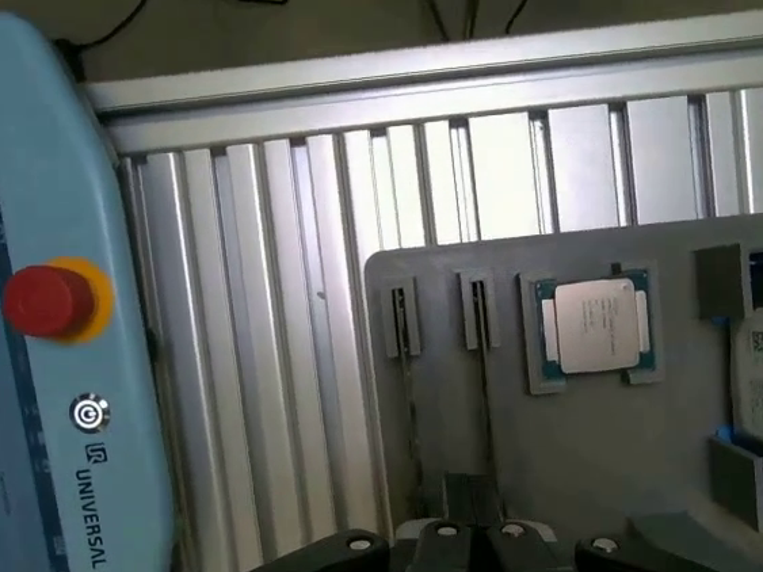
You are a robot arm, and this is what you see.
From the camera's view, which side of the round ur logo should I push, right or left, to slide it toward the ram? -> left
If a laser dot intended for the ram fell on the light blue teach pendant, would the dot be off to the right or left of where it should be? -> left
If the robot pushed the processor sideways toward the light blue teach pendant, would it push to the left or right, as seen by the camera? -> left
